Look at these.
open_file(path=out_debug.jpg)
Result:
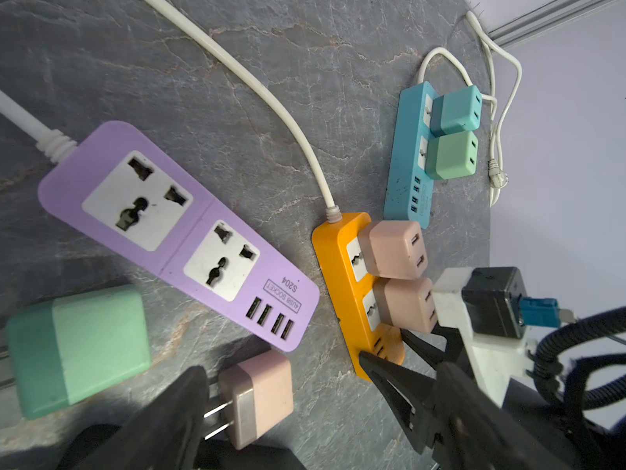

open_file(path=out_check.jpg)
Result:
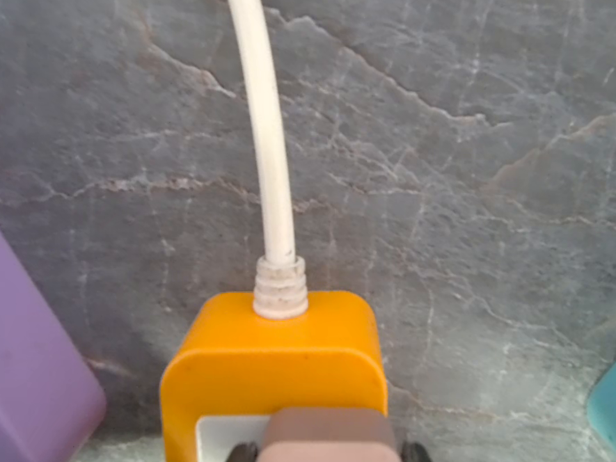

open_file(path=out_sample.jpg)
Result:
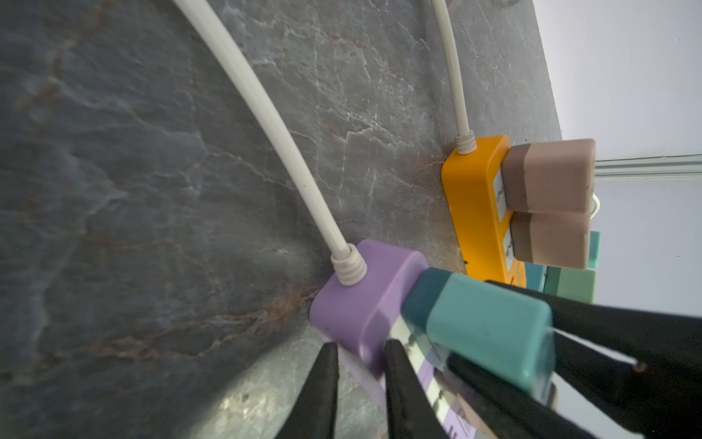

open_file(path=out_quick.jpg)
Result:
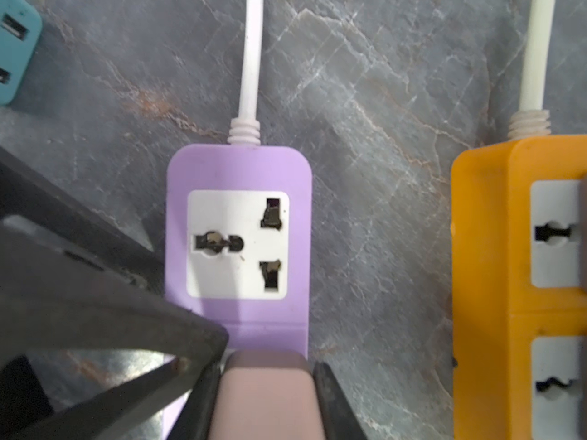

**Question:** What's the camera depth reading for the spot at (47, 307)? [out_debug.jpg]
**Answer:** 113 mm

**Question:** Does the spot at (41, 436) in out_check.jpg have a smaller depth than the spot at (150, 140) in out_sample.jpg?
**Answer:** No

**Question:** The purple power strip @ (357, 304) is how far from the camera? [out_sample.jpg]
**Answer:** 95 mm

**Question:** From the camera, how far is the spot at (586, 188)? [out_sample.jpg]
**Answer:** 146 mm

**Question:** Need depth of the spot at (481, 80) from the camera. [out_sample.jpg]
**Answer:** 213 mm

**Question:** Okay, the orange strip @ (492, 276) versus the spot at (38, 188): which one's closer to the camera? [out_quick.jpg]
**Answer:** The spot at (38, 188)

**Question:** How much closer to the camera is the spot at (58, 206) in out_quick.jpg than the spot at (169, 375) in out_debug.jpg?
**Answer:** 78 mm

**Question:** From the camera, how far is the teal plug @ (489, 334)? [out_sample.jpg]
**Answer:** 78 mm

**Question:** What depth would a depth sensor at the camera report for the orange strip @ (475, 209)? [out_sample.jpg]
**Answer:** 175 mm

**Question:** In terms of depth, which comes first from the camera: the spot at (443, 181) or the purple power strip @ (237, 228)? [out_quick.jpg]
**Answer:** The purple power strip @ (237, 228)

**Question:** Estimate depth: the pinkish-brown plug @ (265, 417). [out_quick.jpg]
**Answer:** 69 mm

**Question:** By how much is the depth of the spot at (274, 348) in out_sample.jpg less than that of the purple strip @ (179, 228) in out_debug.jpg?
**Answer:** 40 mm

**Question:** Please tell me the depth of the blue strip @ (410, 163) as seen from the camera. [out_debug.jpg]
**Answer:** 290 mm

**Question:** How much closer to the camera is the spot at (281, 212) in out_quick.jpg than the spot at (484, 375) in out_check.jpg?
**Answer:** 30 mm

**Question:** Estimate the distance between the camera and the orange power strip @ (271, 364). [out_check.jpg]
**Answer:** 100 mm

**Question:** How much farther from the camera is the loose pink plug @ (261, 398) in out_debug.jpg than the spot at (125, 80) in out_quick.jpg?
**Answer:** 51 mm

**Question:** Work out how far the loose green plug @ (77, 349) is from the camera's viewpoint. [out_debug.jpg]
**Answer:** 117 mm

